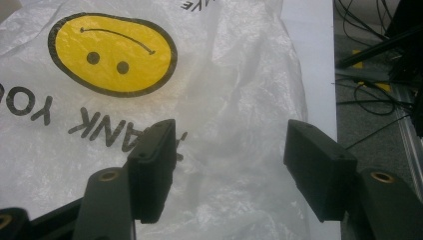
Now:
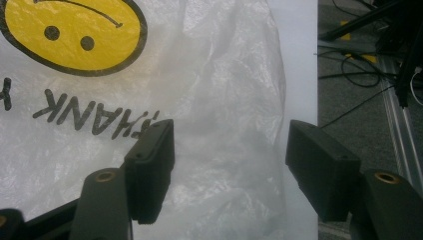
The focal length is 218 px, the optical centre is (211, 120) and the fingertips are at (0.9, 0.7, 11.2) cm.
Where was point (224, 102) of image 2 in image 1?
[249, 127]
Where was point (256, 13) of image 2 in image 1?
[279, 46]
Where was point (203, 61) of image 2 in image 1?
[230, 88]
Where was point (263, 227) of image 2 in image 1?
out of view
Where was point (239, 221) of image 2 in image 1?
out of view
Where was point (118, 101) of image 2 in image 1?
[146, 121]
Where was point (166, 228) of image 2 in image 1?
out of view
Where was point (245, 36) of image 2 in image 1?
[269, 66]
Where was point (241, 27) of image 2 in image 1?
[266, 58]
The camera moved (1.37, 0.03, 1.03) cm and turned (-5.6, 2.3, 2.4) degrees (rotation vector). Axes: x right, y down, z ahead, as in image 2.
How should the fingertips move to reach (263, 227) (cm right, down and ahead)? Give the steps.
In image 1: out of view, so can't triangulate
Estimated depth: about 14.2 cm
Right of the camera: about 3.5 cm
Down from the camera: about 7.1 cm
From the fingertips = (right, down, depth) - fingertips = (3.5, 7.1, 14.2) - (0.9, 0.7, 11.2) = (2.6, 6.4, 3.0) cm
Would the fingertips close on that exact spot? no
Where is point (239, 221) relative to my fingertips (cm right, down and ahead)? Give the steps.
In image 1: out of view, so can't triangulate
Estimated depth: about 14.4 cm
Right of the camera = (x - centre x) * depth / focal length = (239 - 211) * 14.4 / 218 = 1.8 cm
Down from the camera = (y - centre y) * depth / focal length = (221 - 120) * 14.4 / 218 = 6.7 cm
From the fingertips = (right, down, depth) - fingertips = (1.8, 6.7, 14.4) - (0.9, 0.7, 11.2) = (0.9, 6.0, 3.2) cm
Would the fingertips close on that exact spot? no
